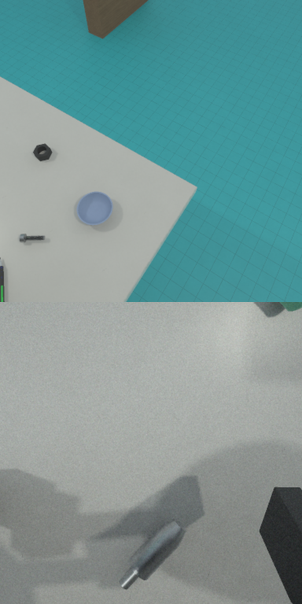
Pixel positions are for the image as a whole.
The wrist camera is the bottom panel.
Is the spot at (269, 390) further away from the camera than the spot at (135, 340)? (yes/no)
Yes.
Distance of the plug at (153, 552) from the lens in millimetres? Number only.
127
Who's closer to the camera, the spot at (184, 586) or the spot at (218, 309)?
spot at (218, 309)
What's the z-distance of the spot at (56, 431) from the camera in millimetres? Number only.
113
